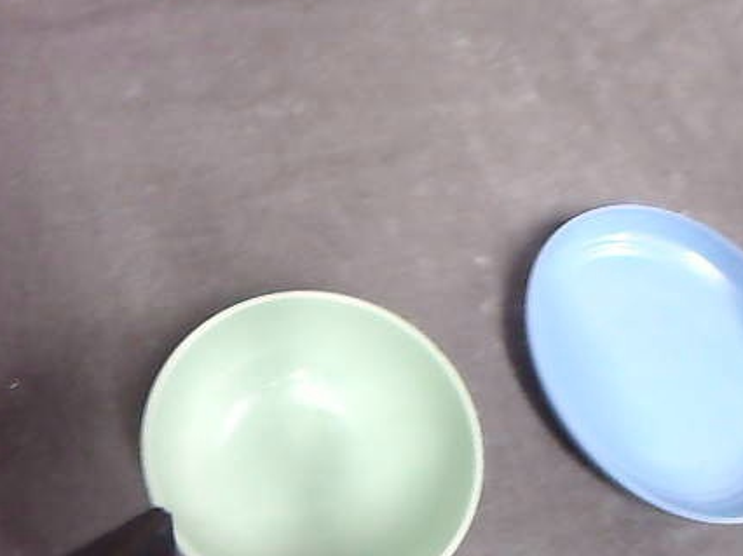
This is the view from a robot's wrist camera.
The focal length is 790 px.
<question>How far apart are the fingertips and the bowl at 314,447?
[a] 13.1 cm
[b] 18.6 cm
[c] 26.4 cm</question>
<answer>c</answer>
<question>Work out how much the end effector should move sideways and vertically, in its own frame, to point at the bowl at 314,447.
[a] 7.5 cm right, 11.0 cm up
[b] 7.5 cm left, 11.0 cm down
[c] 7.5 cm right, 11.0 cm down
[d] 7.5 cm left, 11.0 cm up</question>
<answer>b</answer>
